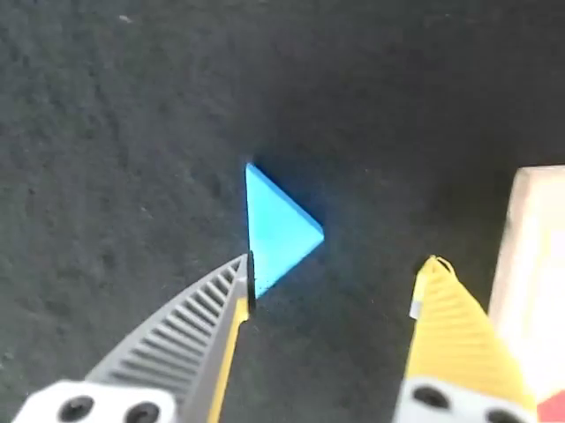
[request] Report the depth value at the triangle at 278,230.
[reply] It's 11.8 centimetres away.
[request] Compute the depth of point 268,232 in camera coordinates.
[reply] Depth: 11.9 centimetres.
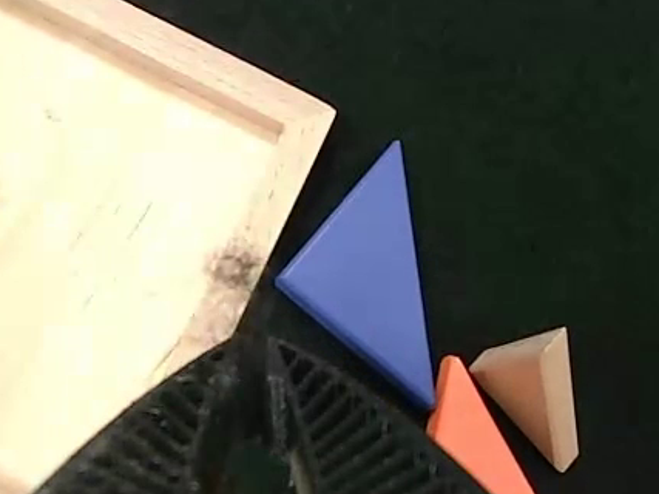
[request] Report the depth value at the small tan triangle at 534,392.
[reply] It's 15.5 centimetres away.
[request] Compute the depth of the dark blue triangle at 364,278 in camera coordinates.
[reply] Depth: 16.5 centimetres.
